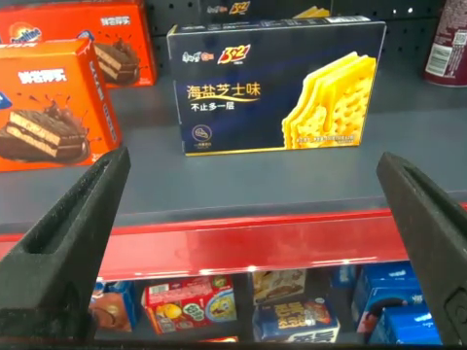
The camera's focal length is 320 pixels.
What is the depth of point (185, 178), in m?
0.264
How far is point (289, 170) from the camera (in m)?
0.268
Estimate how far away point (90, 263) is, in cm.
8.9
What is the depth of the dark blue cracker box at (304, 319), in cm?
43.4
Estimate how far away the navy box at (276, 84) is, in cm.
25.5
